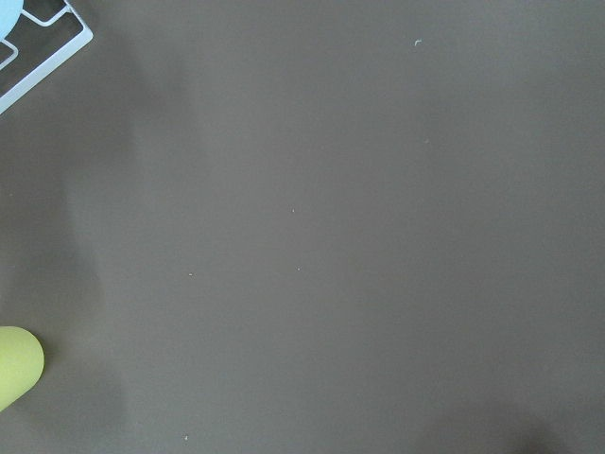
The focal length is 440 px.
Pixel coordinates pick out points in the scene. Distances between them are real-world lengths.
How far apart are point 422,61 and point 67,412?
413mm

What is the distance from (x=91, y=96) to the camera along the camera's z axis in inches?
14.59

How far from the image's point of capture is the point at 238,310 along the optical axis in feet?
1.185

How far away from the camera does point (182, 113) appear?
36.9 cm

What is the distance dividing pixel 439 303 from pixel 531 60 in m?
0.218

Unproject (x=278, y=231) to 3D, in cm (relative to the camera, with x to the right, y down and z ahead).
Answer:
(-2.0, 0.1, 36.4)

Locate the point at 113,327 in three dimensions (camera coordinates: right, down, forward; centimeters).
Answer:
(-15.6, 8.1, 36.2)

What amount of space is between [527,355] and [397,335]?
107 mm

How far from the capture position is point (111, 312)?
36.2 cm

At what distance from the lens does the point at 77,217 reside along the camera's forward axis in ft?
1.201

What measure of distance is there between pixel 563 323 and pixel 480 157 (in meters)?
0.151

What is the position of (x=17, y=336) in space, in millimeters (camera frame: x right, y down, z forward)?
(-222, 83, 341)

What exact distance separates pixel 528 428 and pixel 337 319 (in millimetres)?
178

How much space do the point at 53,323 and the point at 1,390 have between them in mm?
70

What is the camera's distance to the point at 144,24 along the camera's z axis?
37.3cm

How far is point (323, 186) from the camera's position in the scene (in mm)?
365

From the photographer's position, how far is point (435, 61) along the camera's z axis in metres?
0.368

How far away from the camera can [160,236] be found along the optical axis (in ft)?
1.197
